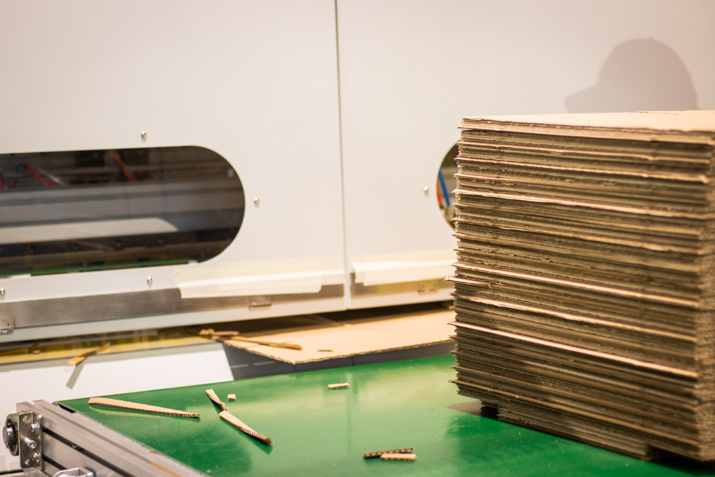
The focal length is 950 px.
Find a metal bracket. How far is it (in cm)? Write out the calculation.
Location: (30, 440)
Edges: (28, 412), (32, 468)
Apparent size = √((32 - 28)² + (468 - 412)²) = 56 px
Real size ≈ 6.0 cm
Distance from the camera = focal length × real size / apparent size = 950 × 6.0 / 56 = 101.8 cm
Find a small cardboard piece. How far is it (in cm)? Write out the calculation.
Location: (140, 406)
Edges: (90, 399), (199, 415)
Apparent size = √((199 - 90)² + (415 - 399)²) = 110 px
Real size ≈ 12.1 cm
Distance from the camera = focal length × real size / apparent size = 950 × 12.1 / 110 = 104.5 cm
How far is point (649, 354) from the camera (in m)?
0.881
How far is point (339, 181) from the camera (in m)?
1.303
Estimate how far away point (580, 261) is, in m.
0.911
